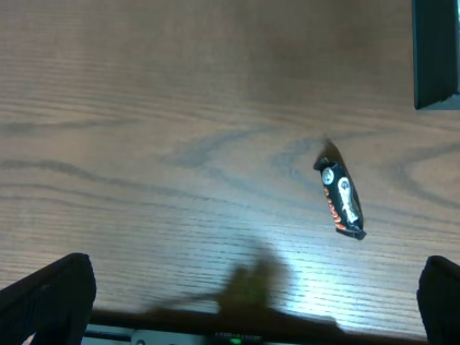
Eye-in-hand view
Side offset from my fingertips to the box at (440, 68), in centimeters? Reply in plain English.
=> Taken left-right from the claw, the box at (440, 68) is located 15.4 centimeters right.
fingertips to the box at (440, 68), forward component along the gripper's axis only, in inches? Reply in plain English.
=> The approach depth from the fingertips to the box at (440, 68) is about 8.5 inches.
